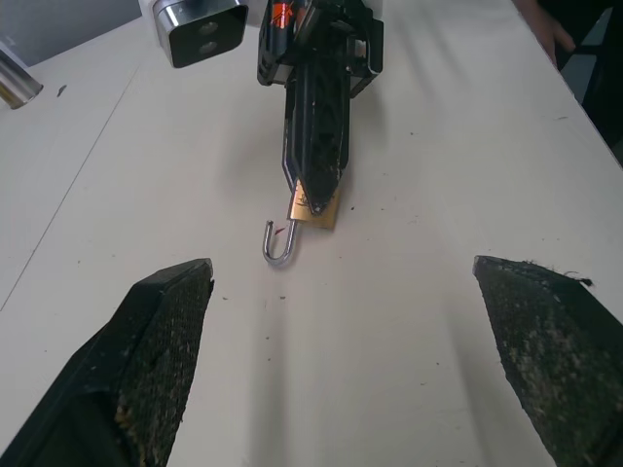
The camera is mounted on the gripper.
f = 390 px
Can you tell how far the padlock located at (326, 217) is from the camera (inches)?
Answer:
around 7.4 inches
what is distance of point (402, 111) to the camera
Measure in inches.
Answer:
around 8.7 inches
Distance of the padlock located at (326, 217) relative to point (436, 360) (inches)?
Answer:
around 3.3 inches
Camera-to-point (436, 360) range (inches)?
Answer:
around 5.4 inches
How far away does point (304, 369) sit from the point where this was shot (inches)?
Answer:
around 6.1 inches
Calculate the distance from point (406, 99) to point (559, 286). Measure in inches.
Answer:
around 7.0 inches
